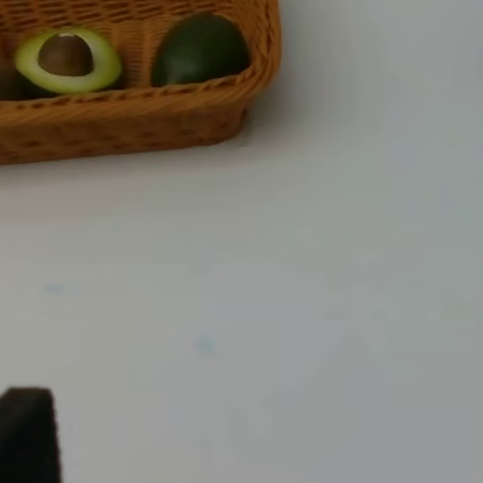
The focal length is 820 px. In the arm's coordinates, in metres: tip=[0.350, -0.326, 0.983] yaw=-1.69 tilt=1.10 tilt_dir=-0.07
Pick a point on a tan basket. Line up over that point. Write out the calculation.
Tan basket: at (70, 123)
Spot straight below the gripper: below the picture
Offset right in the picture ≈ -0.154 m
Offset up in the picture ≈ 0.297 m
Picture right, in the arm's axes = (cos(yaw), sin(yaw)) = (cos(-1.69), sin(-1.69)) = (-0.119, -0.993)
Picture up, in the arm's axes = (-sin(yaw), cos(yaw)) = (0.993, -0.119)
Move = offset right × picture right + offset up × picture up = -0.154 × (-0.119, -0.993) + 0.297 × (0.993, -0.119) = (0.313, 0.118) m
Target = tip + move = (0.350, -0.326) + (0.313, 0.118) = (0.663, -0.208) m
Distance to move = √(0.313² + 0.118²) = 0.335 m
Lined up to begin with (within 0.02 m)? 0.335 ≥ 0.02, so no
